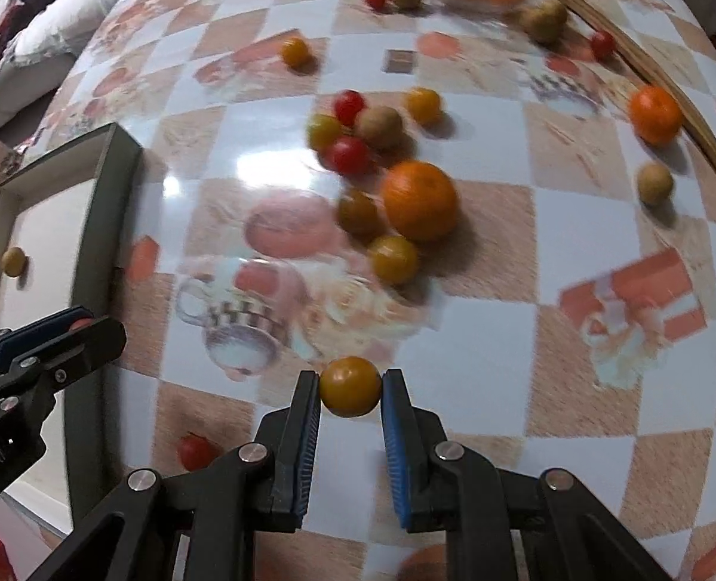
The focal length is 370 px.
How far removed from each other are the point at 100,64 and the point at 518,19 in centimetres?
45.2

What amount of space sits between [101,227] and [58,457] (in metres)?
0.175

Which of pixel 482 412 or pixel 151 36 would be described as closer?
pixel 482 412

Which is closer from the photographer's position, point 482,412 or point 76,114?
point 482,412

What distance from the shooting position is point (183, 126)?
233 millimetres

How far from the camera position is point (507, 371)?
0.160 m

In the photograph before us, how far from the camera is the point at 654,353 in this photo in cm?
14.5

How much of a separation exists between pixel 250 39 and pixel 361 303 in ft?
0.804

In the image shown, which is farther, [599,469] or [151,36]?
[151,36]

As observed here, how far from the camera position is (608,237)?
16.4 cm

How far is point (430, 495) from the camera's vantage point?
6.7 centimetres

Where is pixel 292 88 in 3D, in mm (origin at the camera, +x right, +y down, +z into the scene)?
(-44, -138, 222)

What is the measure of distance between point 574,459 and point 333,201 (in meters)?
0.184

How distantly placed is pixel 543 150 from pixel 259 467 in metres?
0.207

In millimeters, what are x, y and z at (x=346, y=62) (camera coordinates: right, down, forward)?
(-7, -159, 220)

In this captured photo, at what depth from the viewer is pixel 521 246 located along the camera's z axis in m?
0.172

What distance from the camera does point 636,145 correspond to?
17.1cm

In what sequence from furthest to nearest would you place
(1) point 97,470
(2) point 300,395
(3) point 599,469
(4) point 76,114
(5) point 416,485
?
(4) point 76,114, (1) point 97,470, (3) point 599,469, (2) point 300,395, (5) point 416,485

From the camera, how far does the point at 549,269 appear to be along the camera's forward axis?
6.56 inches

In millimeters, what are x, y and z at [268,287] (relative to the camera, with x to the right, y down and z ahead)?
(-47, -1, 190)

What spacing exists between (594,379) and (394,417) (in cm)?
12.2

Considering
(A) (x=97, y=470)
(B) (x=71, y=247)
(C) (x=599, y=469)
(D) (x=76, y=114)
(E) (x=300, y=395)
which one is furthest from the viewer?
(D) (x=76, y=114)

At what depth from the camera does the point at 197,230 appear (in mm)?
207
